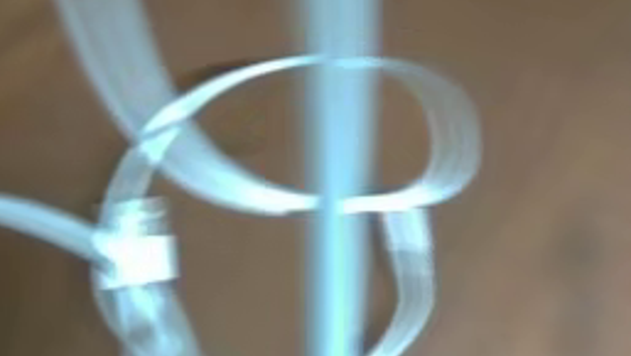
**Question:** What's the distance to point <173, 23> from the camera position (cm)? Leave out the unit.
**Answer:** 27.3

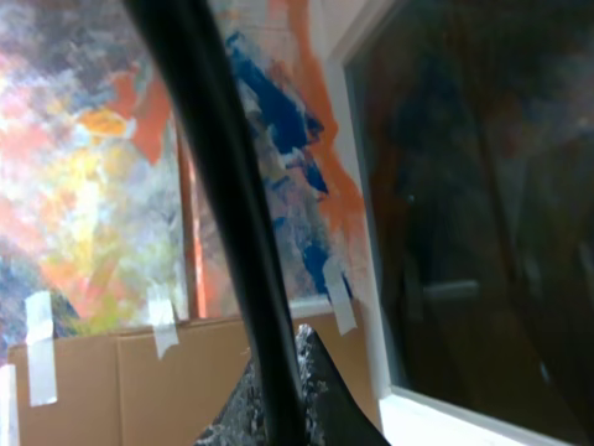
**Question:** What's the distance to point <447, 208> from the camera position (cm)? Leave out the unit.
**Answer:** 125.1

